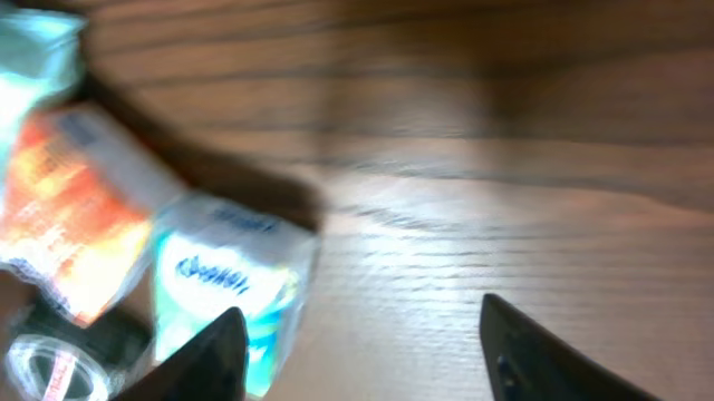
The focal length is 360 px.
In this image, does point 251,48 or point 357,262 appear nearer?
point 251,48

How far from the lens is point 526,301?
0.440 feet

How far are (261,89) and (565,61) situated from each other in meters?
0.090

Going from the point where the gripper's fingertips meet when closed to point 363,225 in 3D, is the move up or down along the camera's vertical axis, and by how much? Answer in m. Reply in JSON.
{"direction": "up", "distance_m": 0.025}

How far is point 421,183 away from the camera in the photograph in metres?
0.122

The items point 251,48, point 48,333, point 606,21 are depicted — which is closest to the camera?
point 606,21

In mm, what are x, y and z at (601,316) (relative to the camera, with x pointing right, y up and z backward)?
(90, -43, -130)

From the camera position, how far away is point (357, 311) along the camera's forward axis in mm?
153

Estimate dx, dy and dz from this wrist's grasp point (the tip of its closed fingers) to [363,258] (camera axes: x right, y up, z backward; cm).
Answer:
(0.4, 1.2, -4.6)

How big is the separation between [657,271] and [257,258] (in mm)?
131

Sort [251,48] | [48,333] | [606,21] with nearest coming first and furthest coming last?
[606,21] → [251,48] → [48,333]

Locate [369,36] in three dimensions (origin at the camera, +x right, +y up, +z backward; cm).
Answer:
(0.5, 4.7, -10.5)

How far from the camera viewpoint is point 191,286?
12.1 cm

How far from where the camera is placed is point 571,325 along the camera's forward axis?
5.31 inches

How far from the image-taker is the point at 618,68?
96 millimetres

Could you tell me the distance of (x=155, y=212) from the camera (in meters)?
0.125

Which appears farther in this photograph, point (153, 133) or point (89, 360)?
point (89, 360)

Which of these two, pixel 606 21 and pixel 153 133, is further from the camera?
pixel 153 133

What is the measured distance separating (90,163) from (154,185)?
0.020 metres

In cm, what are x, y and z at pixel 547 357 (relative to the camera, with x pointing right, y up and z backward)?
(3.5, -2.8, -6.4)

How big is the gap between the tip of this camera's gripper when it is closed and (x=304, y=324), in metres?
0.075

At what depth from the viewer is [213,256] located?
0.114m

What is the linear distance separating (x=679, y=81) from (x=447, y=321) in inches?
4.21

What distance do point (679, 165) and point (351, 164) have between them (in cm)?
9.7

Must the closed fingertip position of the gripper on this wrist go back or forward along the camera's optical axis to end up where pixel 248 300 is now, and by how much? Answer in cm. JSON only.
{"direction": "forward", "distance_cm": 2.3}

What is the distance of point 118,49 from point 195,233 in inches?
2.71

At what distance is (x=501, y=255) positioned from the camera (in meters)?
0.128
